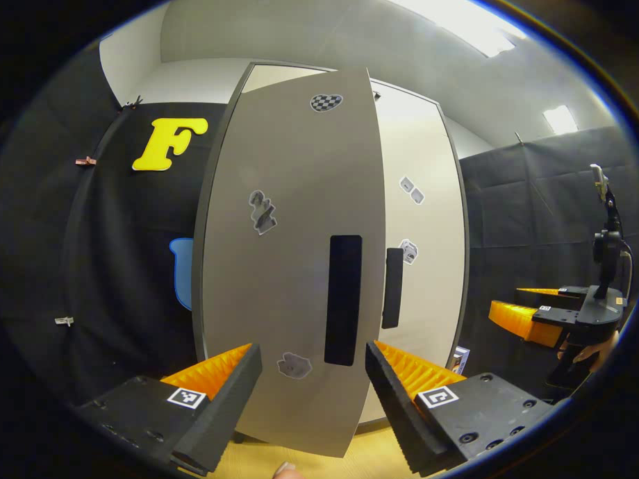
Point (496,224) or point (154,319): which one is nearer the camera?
point (154,319)
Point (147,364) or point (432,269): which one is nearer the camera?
point (432,269)
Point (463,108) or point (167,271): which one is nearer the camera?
point (167,271)
